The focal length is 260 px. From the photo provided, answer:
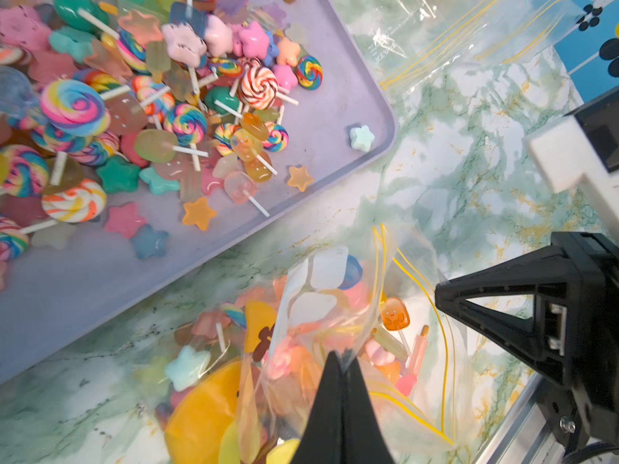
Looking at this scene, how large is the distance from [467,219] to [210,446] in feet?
0.928

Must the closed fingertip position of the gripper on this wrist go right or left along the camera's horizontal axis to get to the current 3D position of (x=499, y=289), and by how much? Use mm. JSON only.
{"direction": "right", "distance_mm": 106}

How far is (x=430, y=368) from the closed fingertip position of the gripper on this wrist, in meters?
0.183

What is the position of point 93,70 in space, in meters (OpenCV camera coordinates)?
(-0.124, -0.088, 0.160)

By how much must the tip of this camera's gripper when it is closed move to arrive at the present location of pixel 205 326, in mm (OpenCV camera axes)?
(-81, 15, 95)

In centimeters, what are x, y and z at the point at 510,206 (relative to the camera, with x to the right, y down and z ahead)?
(24.1, -2.8, 28.6)

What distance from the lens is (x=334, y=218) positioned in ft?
0.752

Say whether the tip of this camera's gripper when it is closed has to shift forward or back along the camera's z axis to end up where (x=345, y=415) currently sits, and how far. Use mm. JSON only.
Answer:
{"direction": "back", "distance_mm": 27}

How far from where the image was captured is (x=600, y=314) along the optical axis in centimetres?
11.5

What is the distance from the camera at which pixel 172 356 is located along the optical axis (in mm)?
188

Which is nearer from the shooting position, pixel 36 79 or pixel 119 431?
pixel 36 79

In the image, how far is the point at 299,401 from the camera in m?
0.075

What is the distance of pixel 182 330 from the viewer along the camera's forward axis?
191mm

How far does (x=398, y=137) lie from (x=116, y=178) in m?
0.238

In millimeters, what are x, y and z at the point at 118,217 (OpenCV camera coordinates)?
(-125, -10, 187)

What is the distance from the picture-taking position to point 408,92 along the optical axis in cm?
27.0

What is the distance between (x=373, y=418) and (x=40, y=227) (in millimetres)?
206

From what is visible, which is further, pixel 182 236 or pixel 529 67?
pixel 529 67

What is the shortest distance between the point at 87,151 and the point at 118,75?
0.048 metres

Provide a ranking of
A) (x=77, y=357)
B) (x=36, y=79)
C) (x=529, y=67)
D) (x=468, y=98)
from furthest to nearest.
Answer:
(x=529, y=67) > (x=468, y=98) > (x=77, y=357) > (x=36, y=79)

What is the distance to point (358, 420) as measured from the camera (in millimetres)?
66

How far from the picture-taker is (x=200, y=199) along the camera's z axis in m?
0.200

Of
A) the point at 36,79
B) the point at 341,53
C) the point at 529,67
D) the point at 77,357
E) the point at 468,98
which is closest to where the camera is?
the point at 36,79

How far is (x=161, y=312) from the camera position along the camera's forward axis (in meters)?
0.190

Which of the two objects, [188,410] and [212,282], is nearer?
[188,410]

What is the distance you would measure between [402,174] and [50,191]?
26.1 cm

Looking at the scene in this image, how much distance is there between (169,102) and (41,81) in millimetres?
58
